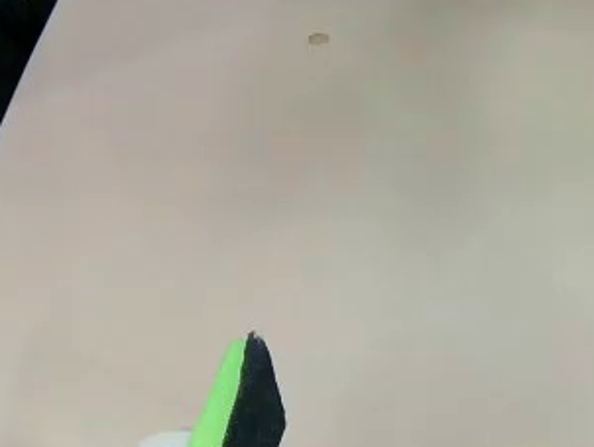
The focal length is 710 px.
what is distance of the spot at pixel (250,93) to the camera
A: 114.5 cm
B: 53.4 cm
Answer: B
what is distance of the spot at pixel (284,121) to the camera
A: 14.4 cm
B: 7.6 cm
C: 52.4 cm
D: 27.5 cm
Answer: C
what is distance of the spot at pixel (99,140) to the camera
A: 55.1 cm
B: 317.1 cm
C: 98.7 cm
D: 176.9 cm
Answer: A
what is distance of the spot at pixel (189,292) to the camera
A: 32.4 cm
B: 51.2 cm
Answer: B
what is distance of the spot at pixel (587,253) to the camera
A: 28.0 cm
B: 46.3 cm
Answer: B
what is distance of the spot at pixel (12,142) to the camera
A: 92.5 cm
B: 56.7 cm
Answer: B
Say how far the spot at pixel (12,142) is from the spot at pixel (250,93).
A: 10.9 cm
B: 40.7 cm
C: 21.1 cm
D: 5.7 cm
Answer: C
